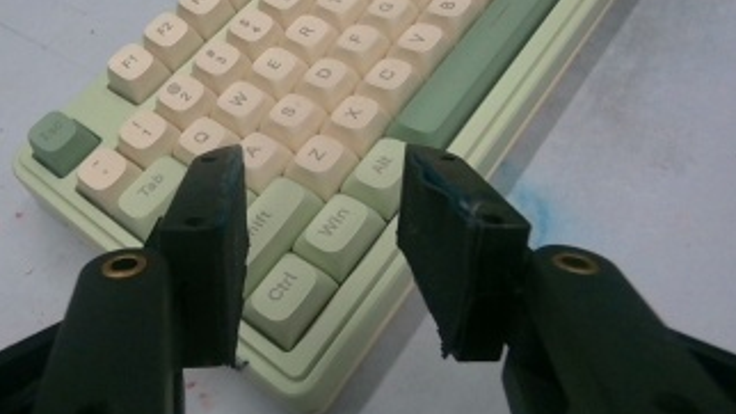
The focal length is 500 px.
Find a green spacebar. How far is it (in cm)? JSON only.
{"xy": [444, 104], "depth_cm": 15.3}
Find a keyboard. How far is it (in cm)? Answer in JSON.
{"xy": [334, 53], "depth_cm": 17.5}
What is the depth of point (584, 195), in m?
0.158
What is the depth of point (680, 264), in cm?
14.1
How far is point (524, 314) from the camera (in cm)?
7.9
